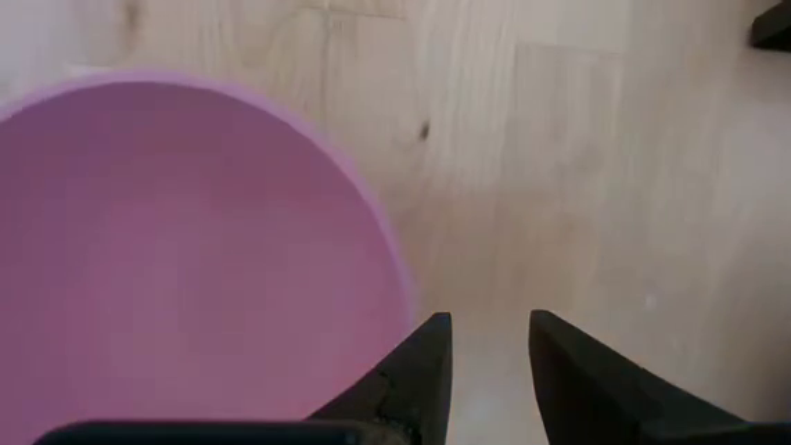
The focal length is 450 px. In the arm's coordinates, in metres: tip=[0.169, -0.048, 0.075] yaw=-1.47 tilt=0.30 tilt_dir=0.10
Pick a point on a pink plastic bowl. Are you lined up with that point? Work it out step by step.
Pink plastic bowl: at (204, 293)
Where the gripper would land: (469, 283)
Gap right in the picture ≈ -0.115 m
Gap up in the picture ≈ -0.005 m
Picture right, in the arm's axes = (cos(yaw), sin(yaw)) = (cos(-1.47), sin(-1.47)) = (0.101, -0.995)
Picture up, in the arm's axes = (-sin(yaw), cos(yaw)) = (0.995, 0.101)
Move = gap right × picture right + gap up × picture up = -0.115 × (0.101, -0.995) + (-0.005) × (0.995, 0.101) = (-0.017, 0.114) m
Goal = tip + move = (0.169, -0.048) + (-0.017, 0.114) = (0.152, 0.066) m
Length of the move = √((-0.017)² + 0.114²) = 0.115 m
Lined up (within 0.02 m)? 0.115 ≥ 0.02, so no
